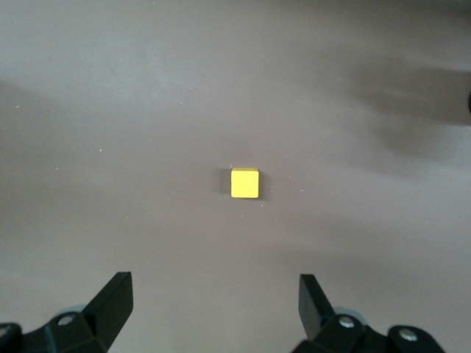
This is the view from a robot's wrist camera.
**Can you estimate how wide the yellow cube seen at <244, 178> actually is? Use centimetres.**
About 5.0 centimetres, judging by the image.

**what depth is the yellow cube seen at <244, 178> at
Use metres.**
It's about 0.520 metres away.

